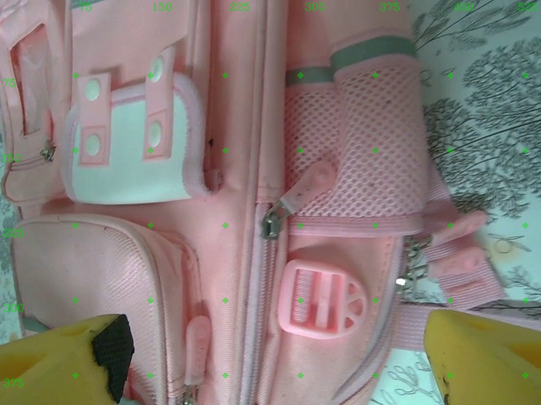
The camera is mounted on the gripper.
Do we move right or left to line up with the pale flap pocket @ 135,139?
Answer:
I'm going with left.
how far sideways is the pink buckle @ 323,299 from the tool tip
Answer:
Probably 0.9in right.
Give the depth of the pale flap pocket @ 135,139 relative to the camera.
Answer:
Looks like 7.0in.
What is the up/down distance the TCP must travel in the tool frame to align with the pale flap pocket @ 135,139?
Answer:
Looks like 1.1in up.
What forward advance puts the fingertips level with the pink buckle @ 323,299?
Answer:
About 1.9in, forward only.
